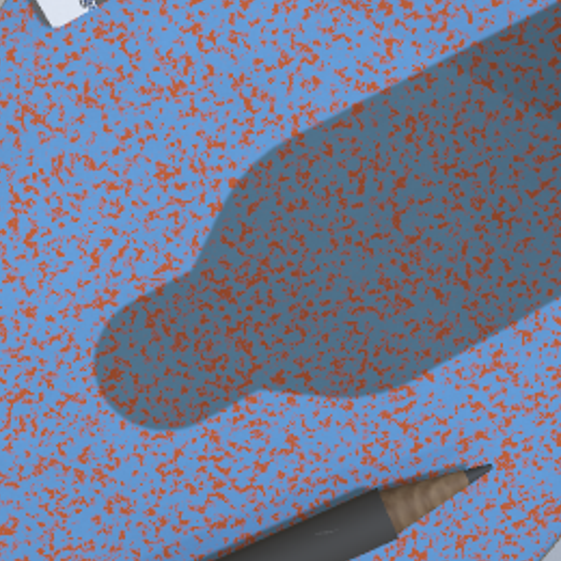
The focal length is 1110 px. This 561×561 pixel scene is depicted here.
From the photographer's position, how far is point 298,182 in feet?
0.811

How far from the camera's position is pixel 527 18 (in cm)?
24.2

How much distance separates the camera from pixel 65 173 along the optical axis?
24.1 cm

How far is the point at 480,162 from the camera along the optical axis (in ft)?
0.822

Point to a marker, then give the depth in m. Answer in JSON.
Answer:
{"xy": [283, 559], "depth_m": 0.261}

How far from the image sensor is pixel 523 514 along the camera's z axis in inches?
10.92
